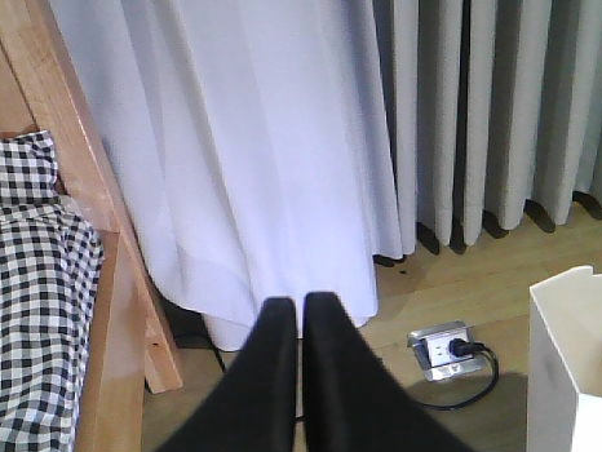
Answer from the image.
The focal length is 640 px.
Using depth, how far is the surface at (286, 345) from the surface at (503, 447)?
(1) 74.8 inches
(2) 44.6 inches

2

quick check: the surface at (503, 447) or the surface at (200, 25) closer to cam?
(1) the surface at (503, 447)
(2) the surface at (200, 25)

2

Please report the distance between the lens and the surface at (286, 345).
(1) 3.9 inches
(2) 14.2 inches
(3) 7.4 inches

1

Guess how far the surface at (508, 83) is from the lens.
(1) 49.9 inches
(2) 93.9 inches
(3) 176.9 inches

1

Find the depth of the surface at (264, 243).
(1) 44.4 inches
(2) 77.0 inches

1

